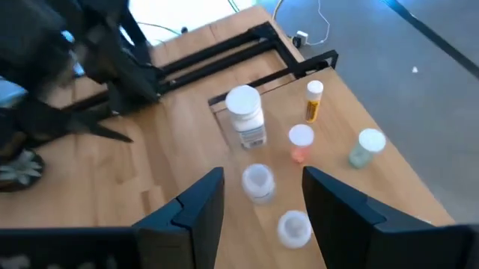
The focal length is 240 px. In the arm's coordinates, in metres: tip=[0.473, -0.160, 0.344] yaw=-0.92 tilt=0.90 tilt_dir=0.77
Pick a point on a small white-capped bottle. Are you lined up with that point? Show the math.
Small white-capped bottle: pixel (243, 98)
Spot straight below the gripper: (278, 228)
Gap right in the image: about -0.028 m
Gap up in the image: about 0.133 m
Image right, in the arm's axes = (cos(yaw), sin(yaw)) = (cos(-0.92), sin(-0.92)) = (0.606, -0.796)
Image up, in the arm's axes = (-sin(yaw), cos(yaw)) = (0.796, 0.606)
Move = gap right * image right + gap up * image up = -0.028 * (0.606, -0.796) + 0.133 * (0.796, 0.606) = (0.089, 0.103) m
New position = tip + move = (0.473, -0.160) + (0.089, 0.103) = (0.562, -0.057) m
Distance to move = sqrt(0.089^2 + 0.103^2) = 0.136 m
Lined up (within 0.02 m)? 0.136 >= 0.02, so no
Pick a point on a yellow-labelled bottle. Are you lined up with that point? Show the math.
Yellow-labelled bottle: pixel (315, 87)
Spot straight below the gripper: (278, 228)
Gap right in the image: about 0.053 m
Gap up in the image: about 0.151 m
Image right, in the arm's axes = (cos(yaw), sin(yaw)) = (cos(-0.92), sin(-0.92)) = (0.606, -0.796)
Image up, in the arm's axes = (-sin(yaw), cos(yaw)) = (0.796, 0.606)
Move = gap right * image right + gap up * image up = 0.053 * (0.606, -0.796) + 0.151 * (0.796, 0.606) = (0.152, 0.049) m
New position = tip + move = (0.473, -0.160) + (0.152, 0.049) = (0.625, -0.111) m
Distance to move = sqrt(0.152^2 + 0.049^2) = 0.160 m
Lined up (within 0.02 m)? 0.160 >= 0.02, so no
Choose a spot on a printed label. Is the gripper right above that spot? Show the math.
Printed label: pixel (251, 137)
Spot straight below the gripper: (278, 228)
Gap right in the image: about -0.026 m
Gap up in the image: about 0.111 m
Image right, in the arm's axes = (cos(yaw), sin(yaw)) = (cos(-0.92), sin(-0.92)) = (0.606, -0.796)
Image up, in the arm's axes = (-sin(yaw), cos(yaw)) = (0.796, 0.606)
Move = gap right * image right + gap up * image up = -0.026 * (0.606, -0.796) + 0.111 * (0.796, 0.606) = (0.073, 0.088) m
New position = tip + move = (0.473, -0.160) + (0.073, 0.088) = (0.546, -0.072) m
Distance to move = sqrt(0.073^2 + 0.088^2) = 0.114 m
Lined up (within 0.02 m)? 0.114 >= 0.02, so no
